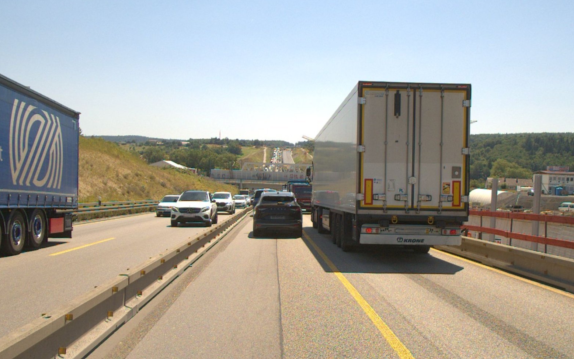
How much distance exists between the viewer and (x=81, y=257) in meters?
14.1

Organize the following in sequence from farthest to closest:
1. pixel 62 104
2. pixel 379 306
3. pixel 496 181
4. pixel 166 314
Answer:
pixel 496 181
pixel 62 104
pixel 379 306
pixel 166 314

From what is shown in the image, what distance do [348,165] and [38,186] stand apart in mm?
7992

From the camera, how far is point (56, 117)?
16745mm

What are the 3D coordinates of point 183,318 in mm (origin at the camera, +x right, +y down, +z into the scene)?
(-1305, 1667, 7454)

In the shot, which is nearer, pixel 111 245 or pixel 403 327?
pixel 403 327

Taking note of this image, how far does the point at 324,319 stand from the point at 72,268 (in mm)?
6736

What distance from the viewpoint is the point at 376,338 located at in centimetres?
635

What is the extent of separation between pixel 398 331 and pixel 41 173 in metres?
11.8

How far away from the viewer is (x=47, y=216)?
16.3m

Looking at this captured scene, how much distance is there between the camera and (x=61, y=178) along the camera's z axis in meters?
17.0

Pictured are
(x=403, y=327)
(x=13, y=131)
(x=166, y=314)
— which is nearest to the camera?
(x=403, y=327)

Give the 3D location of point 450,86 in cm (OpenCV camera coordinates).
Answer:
(354, -191, 1290)

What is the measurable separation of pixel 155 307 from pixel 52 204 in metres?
9.63

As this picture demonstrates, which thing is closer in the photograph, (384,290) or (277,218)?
(384,290)

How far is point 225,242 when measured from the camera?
18.9m

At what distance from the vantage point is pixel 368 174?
1322 cm

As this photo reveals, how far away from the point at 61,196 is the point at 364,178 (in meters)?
9.10

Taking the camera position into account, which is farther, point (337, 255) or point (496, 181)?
point (496, 181)

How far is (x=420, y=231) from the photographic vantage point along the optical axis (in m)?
13.4

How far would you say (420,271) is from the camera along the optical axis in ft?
40.4

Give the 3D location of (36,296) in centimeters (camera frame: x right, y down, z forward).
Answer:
(-368, 164, 873)

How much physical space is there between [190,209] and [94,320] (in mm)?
22503
